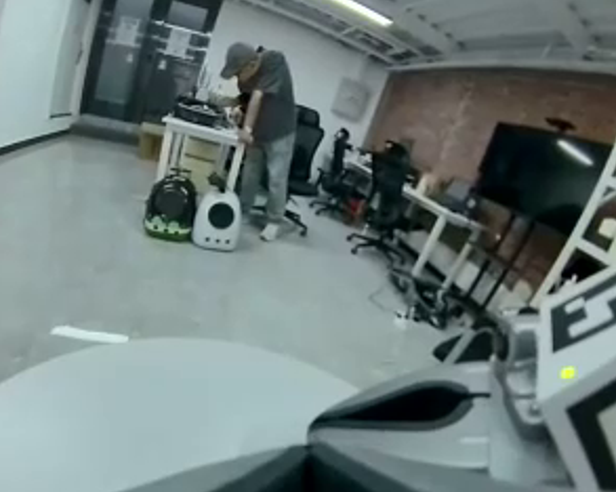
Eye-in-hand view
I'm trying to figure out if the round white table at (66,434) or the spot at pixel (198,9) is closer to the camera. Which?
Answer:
Looks like the round white table at (66,434).
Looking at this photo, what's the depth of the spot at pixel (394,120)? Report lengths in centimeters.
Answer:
It's 510.3 cm away.
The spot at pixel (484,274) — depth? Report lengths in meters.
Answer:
About 2.842 m from the camera.
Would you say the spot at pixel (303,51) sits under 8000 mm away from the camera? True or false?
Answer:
true
